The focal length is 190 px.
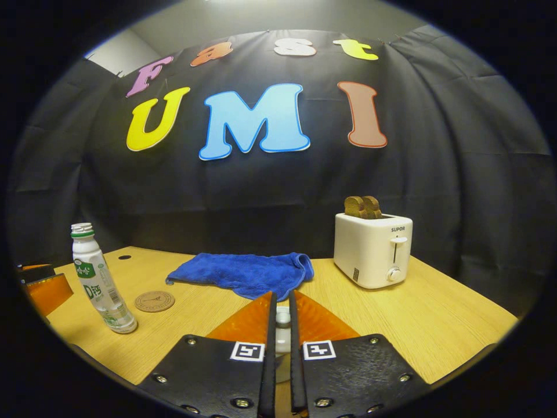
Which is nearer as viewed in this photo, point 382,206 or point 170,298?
point 170,298

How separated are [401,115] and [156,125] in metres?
0.959

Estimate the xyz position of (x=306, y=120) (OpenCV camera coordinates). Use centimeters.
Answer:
(9.1, -32.4, 52.9)

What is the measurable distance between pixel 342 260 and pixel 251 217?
0.966 feet

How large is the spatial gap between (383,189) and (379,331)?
0.512 metres

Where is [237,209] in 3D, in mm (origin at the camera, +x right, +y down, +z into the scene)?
(-125, 3, 544)

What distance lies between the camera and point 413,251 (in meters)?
0.503

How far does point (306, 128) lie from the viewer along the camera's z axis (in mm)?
530

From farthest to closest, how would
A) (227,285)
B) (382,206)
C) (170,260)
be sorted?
1. (382,206)
2. (170,260)
3. (227,285)

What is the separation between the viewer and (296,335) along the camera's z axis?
0.248ft

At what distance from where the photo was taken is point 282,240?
556mm

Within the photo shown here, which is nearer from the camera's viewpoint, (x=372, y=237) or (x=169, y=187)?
(x=372, y=237)

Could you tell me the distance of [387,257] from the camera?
29.6 cm

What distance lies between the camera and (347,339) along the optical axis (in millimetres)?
61

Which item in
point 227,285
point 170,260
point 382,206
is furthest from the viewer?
point 382,206

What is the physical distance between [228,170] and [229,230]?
208mm

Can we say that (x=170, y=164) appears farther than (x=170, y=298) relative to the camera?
Yes

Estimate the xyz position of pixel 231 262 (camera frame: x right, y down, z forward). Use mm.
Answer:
(-124, 160, 454)

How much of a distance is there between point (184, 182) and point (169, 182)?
62 millimetres

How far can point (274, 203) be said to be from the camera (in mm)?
543

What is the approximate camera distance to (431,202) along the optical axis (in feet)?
1.524

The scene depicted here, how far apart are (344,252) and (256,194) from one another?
1.008ft

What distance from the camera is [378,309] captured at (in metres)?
0.237
